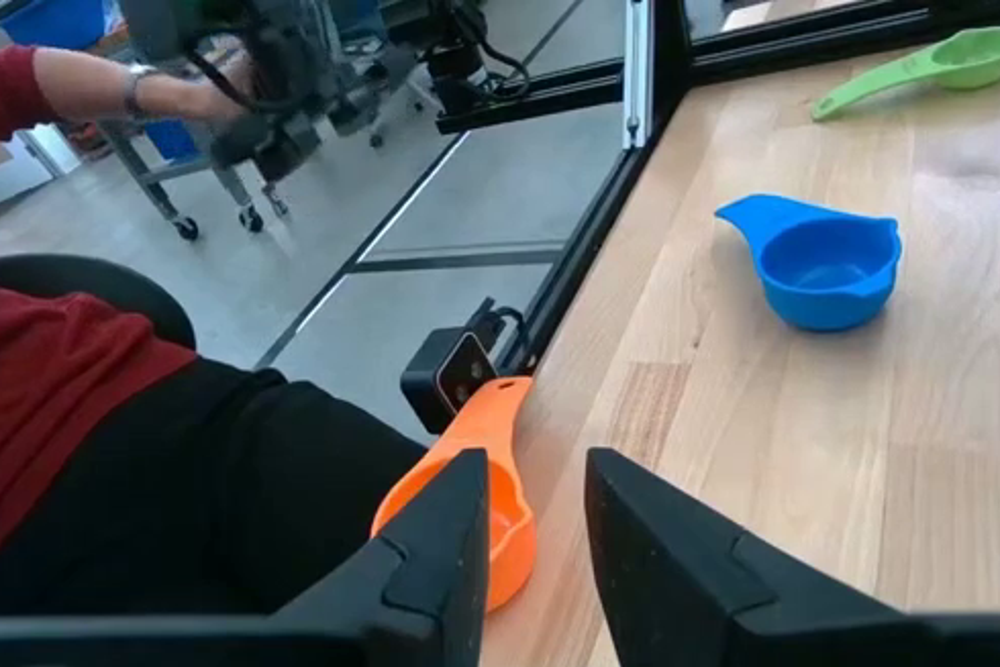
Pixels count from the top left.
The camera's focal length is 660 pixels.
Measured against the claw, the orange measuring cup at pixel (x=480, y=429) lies left.
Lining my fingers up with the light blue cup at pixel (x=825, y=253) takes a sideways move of 17.2 centimeters right.
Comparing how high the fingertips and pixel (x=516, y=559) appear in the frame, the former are higher.
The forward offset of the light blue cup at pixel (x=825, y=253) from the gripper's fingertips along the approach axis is 25.3 centimeters.
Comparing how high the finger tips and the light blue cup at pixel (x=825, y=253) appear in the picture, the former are lower.
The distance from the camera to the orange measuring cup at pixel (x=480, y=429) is 32.4 centimeters.
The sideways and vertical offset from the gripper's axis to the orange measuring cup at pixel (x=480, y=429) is 1.1 centimeters left and 8.8 centimeters down.
